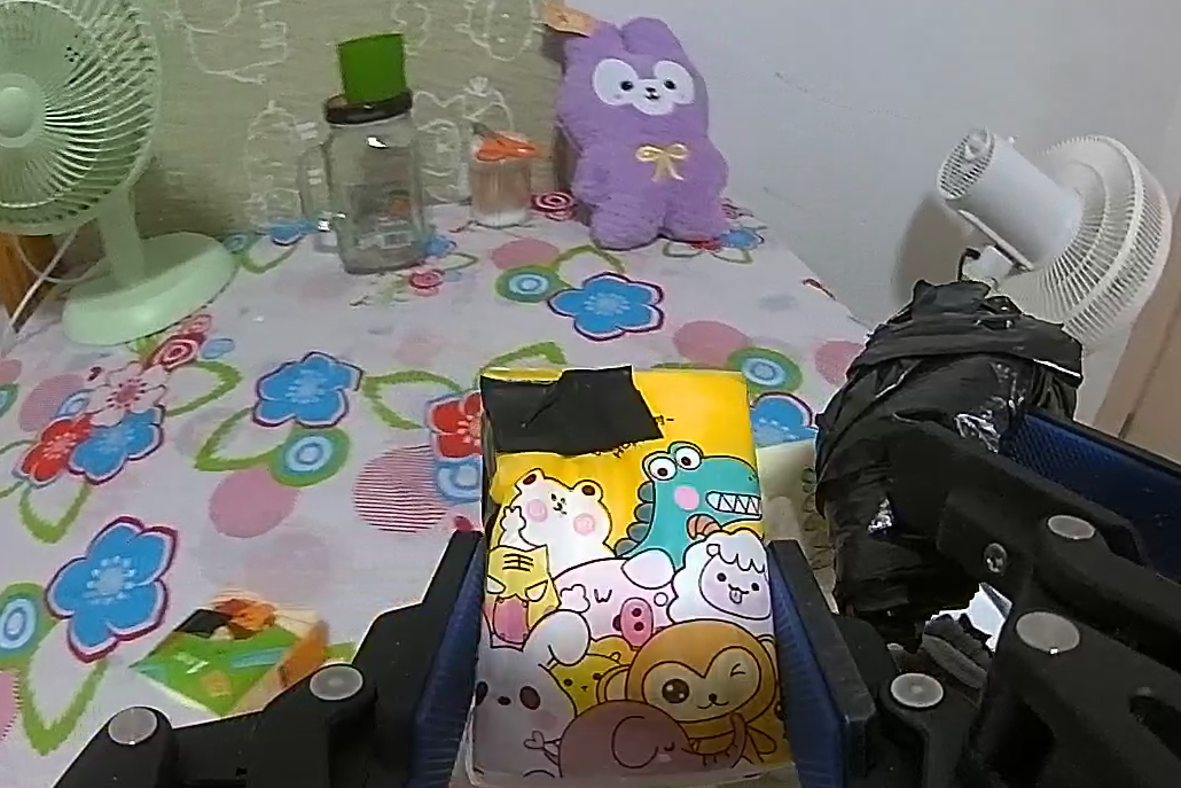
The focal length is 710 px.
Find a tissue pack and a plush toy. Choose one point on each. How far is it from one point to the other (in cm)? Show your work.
Tissue pack: pixel (631, 601), depth: about 10.1 cm
Plush toy: pixel (648, 142), depth: about 56.1 cm
Difference across the image: about 22.2 cm
Depth difference = 56.1 - 10.1 = 46.0 cm
Straight-line distance = sqrt(difference across the image^2 + depth difference^2) = sqrt(22.2^2 + 46.0^2) = 51.1 cm
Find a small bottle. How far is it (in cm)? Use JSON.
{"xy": [501, 182], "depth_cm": 58.5}
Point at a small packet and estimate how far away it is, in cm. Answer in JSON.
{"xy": [235, 653], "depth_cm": 22.4}
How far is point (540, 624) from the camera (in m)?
0.098
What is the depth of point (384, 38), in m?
0.463
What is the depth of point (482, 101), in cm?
62.8
